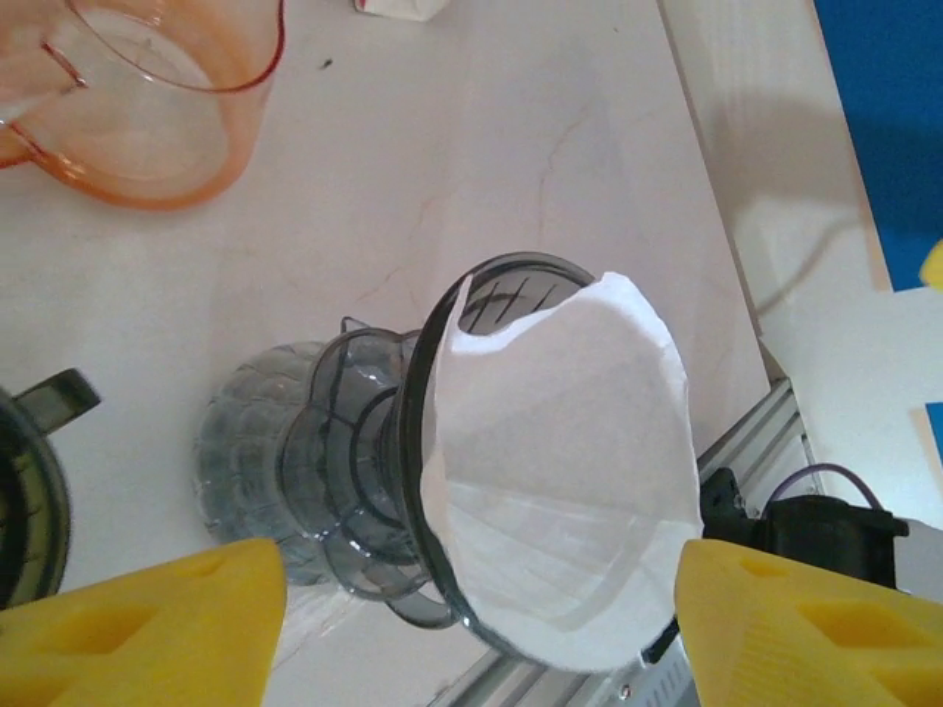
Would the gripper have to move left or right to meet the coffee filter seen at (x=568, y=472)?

Right.

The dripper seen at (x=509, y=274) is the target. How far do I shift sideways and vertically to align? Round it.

Right: 0 in and up: 1 in.

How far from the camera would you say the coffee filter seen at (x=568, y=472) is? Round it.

About 7 in.

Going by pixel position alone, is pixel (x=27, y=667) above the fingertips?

No.

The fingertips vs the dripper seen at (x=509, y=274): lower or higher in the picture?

Lower.

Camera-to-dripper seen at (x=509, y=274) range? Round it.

About 6 in.

